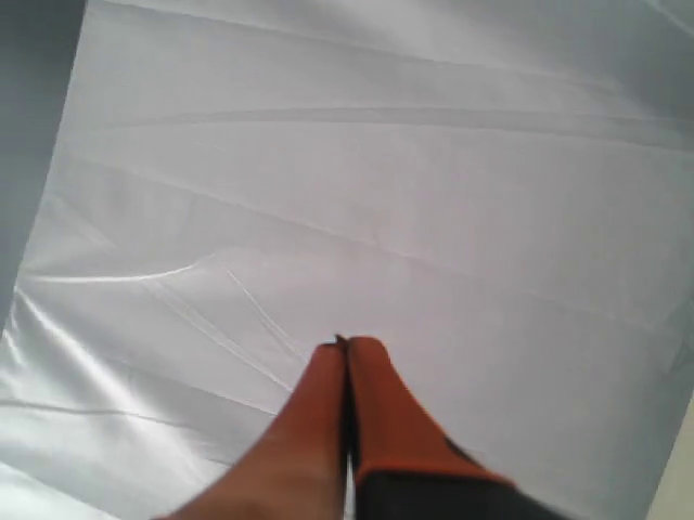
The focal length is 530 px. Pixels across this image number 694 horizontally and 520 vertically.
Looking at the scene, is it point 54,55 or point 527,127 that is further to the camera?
point 54,55

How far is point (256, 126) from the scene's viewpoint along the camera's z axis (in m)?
0.760

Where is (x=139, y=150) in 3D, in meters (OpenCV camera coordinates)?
(-0.307, -0.130, 0.799)

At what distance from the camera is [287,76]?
750 mm

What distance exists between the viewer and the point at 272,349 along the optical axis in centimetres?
75.9

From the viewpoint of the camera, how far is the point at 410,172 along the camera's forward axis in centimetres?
71.8

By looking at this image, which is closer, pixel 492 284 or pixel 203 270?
pixel 492 284

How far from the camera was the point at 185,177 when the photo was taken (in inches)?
30.84

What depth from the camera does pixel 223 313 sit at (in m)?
0.772

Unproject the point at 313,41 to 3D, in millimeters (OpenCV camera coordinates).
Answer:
(-44, -271, 741)

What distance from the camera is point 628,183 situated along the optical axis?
661 millimetres

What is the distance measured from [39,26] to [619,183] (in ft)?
2.871

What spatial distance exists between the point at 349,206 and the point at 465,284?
0.188m

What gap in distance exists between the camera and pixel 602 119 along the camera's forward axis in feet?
2.188

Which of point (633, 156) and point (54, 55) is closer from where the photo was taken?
point (633, 156)

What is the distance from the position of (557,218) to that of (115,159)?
63.4 centimetres

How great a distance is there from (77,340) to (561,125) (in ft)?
2.473

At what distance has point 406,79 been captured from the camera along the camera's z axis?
71.7 centimetres

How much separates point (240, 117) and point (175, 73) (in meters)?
0.122

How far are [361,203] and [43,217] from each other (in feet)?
1.646

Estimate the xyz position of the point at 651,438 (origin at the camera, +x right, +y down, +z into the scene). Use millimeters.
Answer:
(375, 247, 663)
